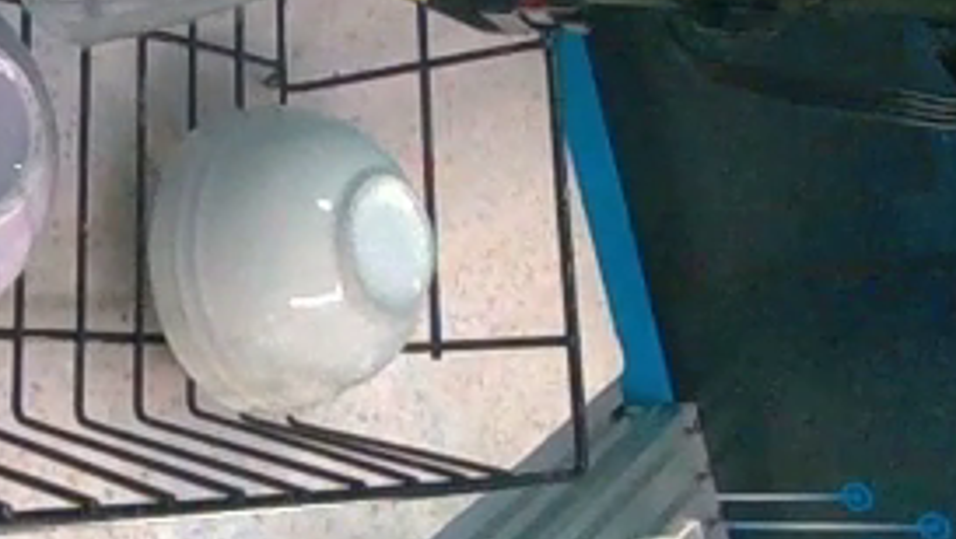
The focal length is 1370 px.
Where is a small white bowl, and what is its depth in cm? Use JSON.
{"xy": [288, 253], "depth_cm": 45.3}
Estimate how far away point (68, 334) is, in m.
0.466
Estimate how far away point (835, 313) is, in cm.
75.7
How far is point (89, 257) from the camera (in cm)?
48.1
